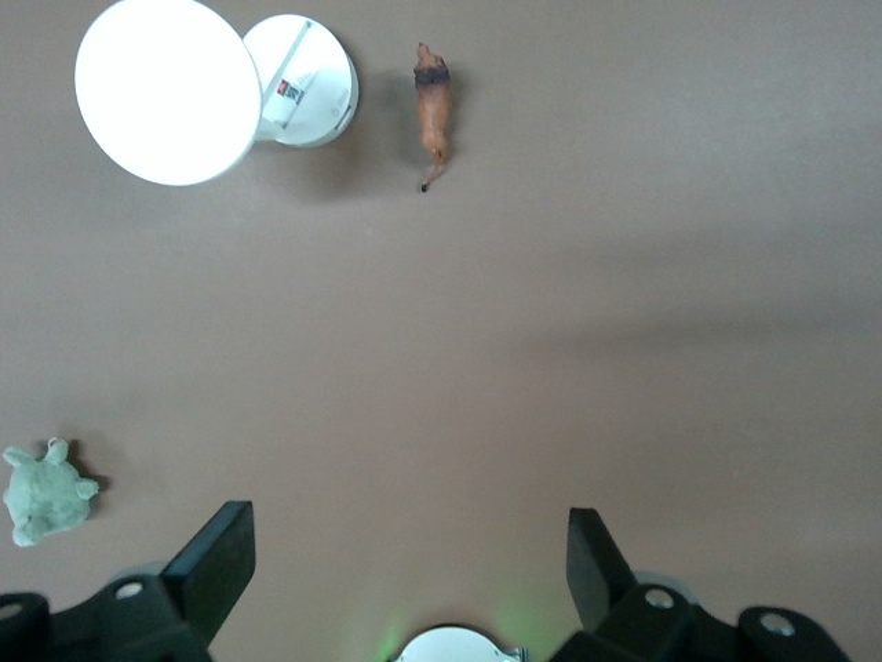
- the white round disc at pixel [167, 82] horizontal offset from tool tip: 167 mm left
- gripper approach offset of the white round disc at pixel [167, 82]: 192 mm
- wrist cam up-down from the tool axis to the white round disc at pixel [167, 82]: 209 mm up
